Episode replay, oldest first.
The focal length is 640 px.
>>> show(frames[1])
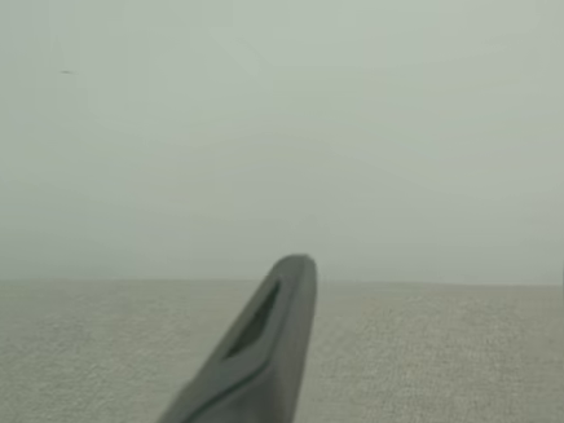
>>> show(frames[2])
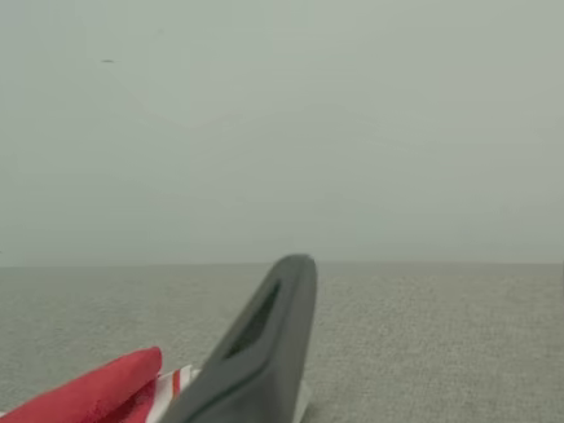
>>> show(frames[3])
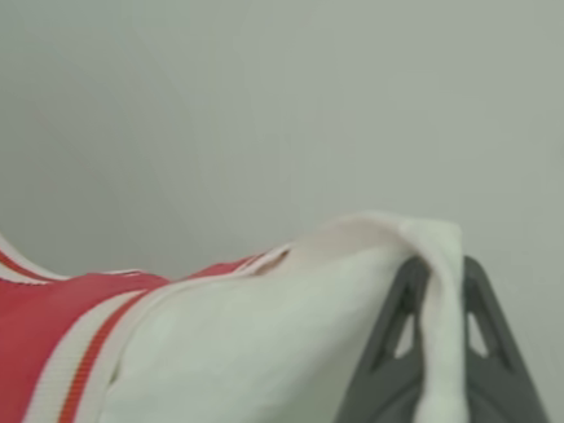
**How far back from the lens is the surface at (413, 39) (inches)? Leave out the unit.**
15.1

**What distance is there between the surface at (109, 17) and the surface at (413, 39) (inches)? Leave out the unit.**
8.5

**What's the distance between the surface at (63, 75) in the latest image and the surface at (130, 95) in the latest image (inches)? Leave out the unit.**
2.2

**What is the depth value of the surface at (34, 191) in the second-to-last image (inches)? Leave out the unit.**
35.3

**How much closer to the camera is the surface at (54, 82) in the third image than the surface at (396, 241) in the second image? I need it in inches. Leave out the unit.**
7.7

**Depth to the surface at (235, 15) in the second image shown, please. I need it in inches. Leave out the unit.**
26.7

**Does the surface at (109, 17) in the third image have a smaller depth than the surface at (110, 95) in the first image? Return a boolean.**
True

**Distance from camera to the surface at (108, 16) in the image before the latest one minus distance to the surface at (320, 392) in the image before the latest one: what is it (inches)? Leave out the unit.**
15.6

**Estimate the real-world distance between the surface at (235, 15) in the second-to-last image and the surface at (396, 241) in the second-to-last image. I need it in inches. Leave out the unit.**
11.4

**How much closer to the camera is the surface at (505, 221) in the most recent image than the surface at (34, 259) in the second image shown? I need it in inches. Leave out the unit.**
22.3

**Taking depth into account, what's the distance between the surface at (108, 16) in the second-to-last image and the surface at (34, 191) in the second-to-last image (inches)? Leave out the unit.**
10.7

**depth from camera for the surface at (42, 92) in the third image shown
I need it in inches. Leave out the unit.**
20.3

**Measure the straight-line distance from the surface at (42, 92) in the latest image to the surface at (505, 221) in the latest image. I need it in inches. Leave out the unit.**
13.8

